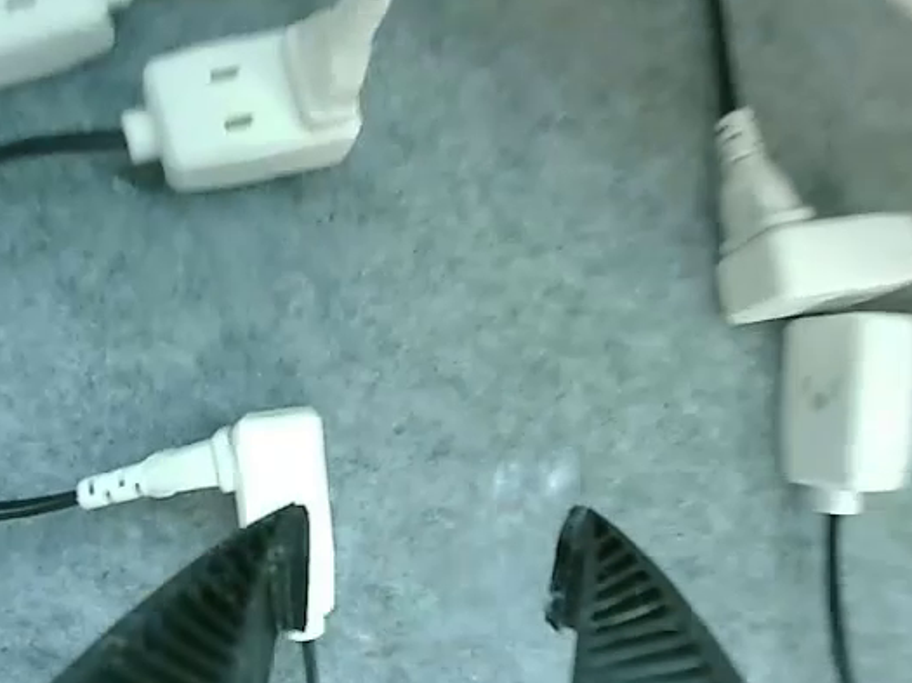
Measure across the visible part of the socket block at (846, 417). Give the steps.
True span ~ 6.0 cm
Edge pixels: (846, 313), (846, 513)
Span in the image = 513 - 313 = 200 px
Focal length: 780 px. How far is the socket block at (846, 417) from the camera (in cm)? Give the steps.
Distance from the camera = focal length * true span / span in the image = 780 * 6.0 / 200 = 23.4 cm
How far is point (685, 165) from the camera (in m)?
0.232
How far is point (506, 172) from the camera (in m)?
0.224
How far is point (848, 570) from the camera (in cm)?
23.9
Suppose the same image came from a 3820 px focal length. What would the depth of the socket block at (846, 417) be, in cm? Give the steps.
Distance from the camera = focal length * true span / span in the image = 3820 * 6.0 / 200 = 114.6 cm
